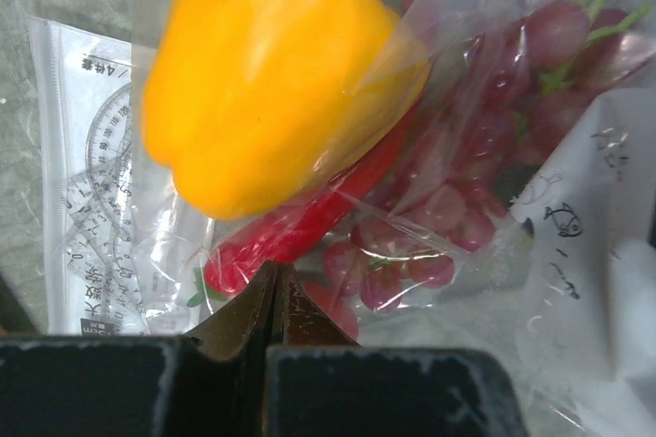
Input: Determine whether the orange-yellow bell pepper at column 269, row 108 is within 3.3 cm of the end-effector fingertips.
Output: no
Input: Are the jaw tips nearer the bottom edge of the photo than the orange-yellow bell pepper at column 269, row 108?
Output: yes
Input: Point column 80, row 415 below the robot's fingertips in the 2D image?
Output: yes
